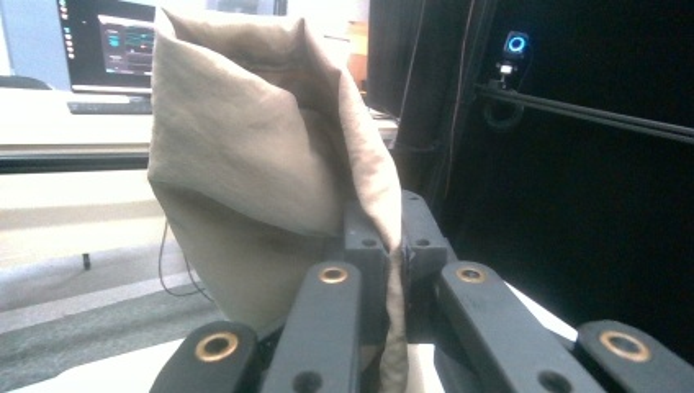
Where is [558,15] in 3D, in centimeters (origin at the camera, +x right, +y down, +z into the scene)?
(77.8, -66.6, 129.6)

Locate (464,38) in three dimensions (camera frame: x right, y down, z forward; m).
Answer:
(0.471, -0.640, 1.430)

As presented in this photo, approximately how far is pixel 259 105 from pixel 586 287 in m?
1.488

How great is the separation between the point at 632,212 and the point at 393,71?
1.284 metres

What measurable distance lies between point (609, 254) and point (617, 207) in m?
0.162

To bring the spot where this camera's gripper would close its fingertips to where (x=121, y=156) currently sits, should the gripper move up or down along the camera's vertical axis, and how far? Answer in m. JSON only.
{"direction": "up", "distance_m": 0.115}

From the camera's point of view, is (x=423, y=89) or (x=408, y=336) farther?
(x=423, y=89)

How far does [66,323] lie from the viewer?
1.300m

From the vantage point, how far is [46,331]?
4.113ft

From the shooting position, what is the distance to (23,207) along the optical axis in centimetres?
116.4

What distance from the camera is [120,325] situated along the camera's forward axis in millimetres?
1325

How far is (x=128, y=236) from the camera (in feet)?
4.506

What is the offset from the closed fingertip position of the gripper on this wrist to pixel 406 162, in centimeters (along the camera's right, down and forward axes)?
(25.0, -15.6, 145.2)

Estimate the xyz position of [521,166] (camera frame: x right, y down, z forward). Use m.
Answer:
(0.708, -0.124, 1.444)

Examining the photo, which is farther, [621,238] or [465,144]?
[465,144]

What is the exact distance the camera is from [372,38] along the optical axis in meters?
2.073

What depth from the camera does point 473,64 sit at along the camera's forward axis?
1466 mm

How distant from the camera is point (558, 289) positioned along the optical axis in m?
1.334

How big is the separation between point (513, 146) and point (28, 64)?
3.080 meters

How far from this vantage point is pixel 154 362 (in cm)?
49.4

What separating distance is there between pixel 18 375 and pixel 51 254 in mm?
387

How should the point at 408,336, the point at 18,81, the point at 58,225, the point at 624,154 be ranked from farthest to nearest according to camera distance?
the point at 18,81 → the point at 58,225 → the point at 624,154 → the point at 408,336

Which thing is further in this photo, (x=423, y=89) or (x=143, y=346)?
(x=423, y=89)

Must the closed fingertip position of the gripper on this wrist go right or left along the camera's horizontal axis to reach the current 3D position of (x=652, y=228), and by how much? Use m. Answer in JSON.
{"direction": "right", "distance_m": 0.934}

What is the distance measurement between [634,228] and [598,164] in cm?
23.3

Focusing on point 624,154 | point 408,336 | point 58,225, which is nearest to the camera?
point 408,336

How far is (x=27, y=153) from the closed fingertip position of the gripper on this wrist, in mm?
1077
